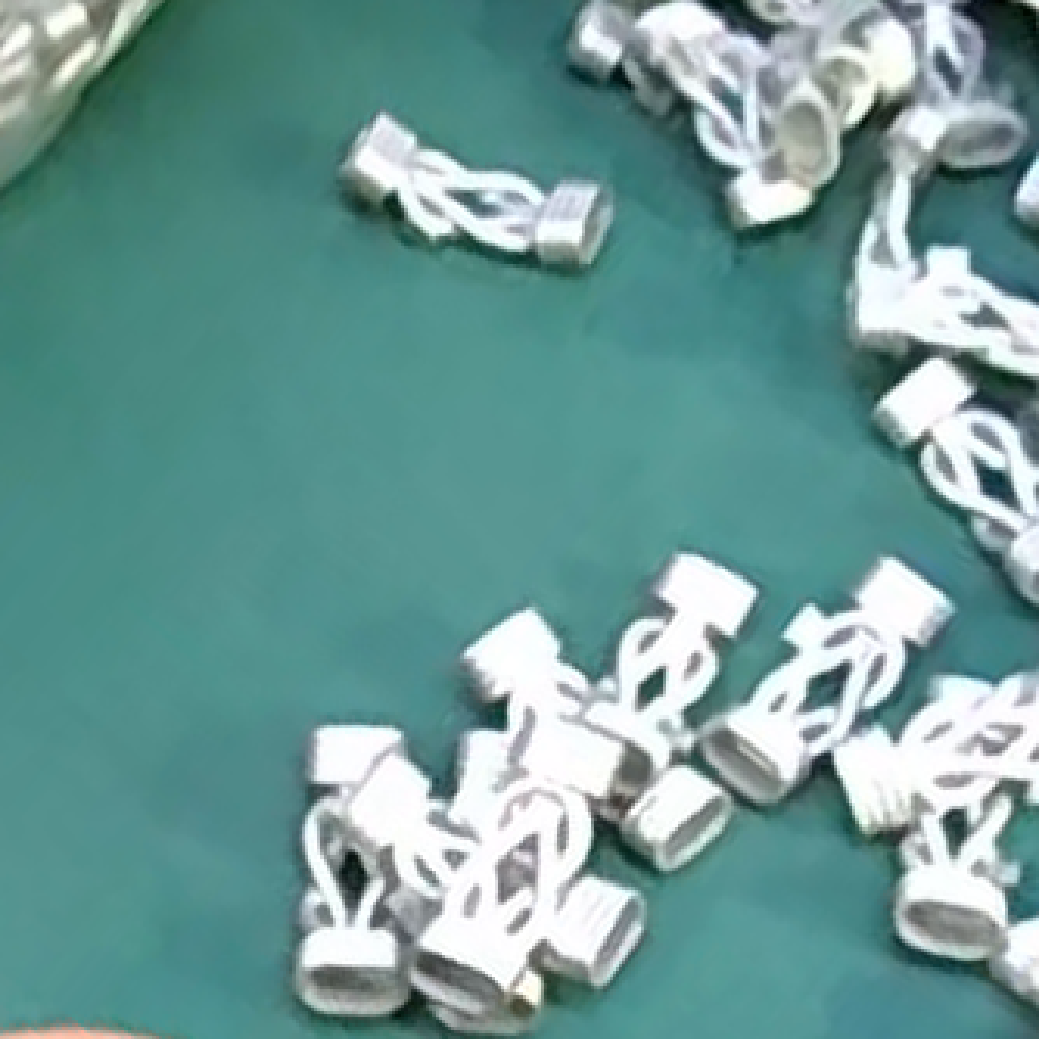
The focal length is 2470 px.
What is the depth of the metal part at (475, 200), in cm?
42.3
